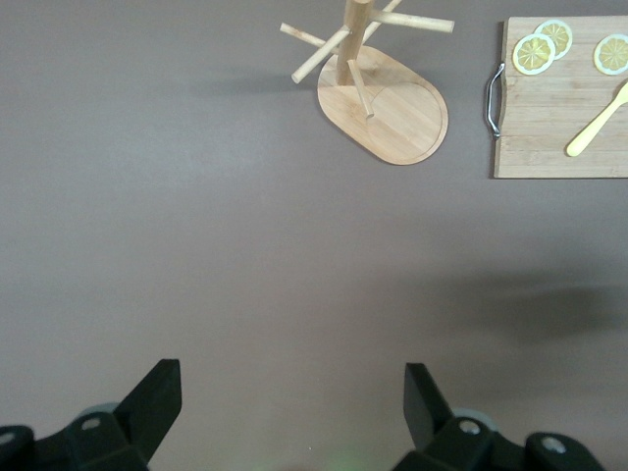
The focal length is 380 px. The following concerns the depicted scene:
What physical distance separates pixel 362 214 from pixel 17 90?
1.929ft

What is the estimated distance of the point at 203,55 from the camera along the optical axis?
0.593 metres

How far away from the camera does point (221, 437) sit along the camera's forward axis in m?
0.697

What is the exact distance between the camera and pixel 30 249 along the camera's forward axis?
0.643m

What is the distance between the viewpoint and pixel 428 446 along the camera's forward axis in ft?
0.321

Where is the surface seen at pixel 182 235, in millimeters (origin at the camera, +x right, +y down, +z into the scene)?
(-227, -8, 637)

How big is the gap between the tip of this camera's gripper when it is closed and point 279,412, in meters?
0.584

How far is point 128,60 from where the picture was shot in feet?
1.950

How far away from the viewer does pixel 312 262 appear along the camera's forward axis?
2.110 feet

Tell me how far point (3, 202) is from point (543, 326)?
3.095 ft

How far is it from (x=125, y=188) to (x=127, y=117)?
0.115 m

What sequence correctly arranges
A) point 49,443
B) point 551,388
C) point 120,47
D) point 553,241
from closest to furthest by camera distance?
point 49,443 < point 120,47 < point 553,241 < point 551,388

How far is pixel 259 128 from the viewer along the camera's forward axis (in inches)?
24.00

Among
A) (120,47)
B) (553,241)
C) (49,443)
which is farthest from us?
(553,241)

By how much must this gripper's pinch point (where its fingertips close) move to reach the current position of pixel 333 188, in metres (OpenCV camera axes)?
(0.037, -0.145, 0.460)

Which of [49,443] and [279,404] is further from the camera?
[279,404]

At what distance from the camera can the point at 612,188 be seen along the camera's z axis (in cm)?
61.9

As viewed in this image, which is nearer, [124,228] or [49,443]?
[49,443]

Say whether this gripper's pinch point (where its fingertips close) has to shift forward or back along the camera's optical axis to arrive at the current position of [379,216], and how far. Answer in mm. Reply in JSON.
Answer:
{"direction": "forward", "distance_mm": 466}

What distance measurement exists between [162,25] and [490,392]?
2.708 ft

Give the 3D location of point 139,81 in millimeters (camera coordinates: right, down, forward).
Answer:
(-281, -251, 599)

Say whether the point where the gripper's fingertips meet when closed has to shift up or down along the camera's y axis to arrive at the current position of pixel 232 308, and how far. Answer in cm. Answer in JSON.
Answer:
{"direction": "down", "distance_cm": 5.7}

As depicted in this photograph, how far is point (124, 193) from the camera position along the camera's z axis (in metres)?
0.627

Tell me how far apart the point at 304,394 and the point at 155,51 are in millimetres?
626

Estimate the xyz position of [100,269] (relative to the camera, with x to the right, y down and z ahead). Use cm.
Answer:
(-37.1, 5.1, 64.8)

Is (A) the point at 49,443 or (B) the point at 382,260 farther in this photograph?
(B) the point at 382,260

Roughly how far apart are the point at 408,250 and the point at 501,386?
304 mm
